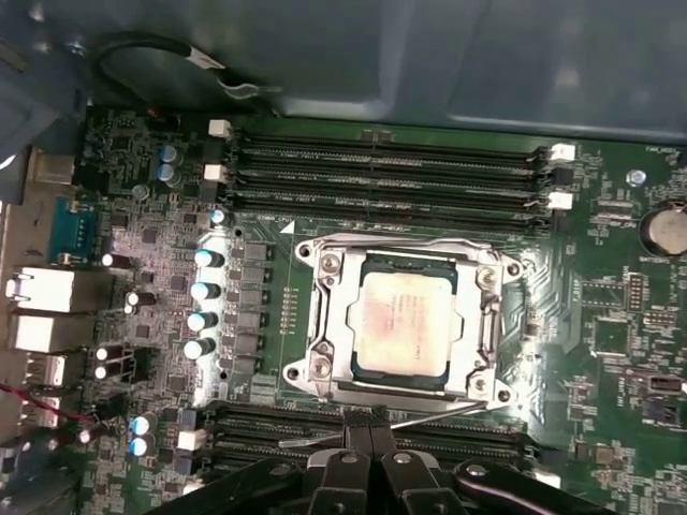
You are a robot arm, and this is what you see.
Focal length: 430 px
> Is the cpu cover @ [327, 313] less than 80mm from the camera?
no
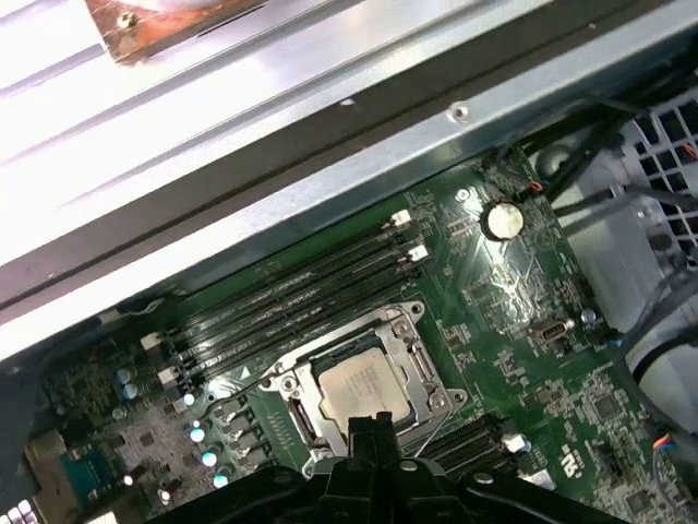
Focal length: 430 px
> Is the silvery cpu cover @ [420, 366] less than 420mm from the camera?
yes
